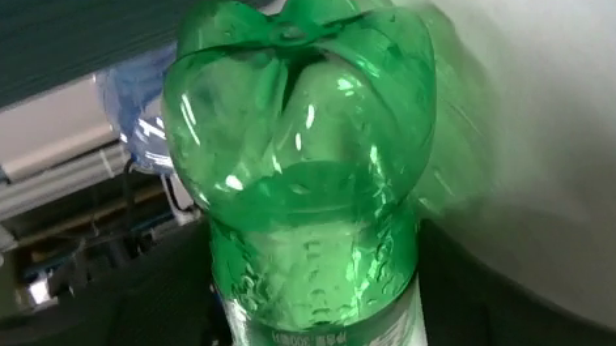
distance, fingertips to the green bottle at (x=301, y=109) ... 56 mm
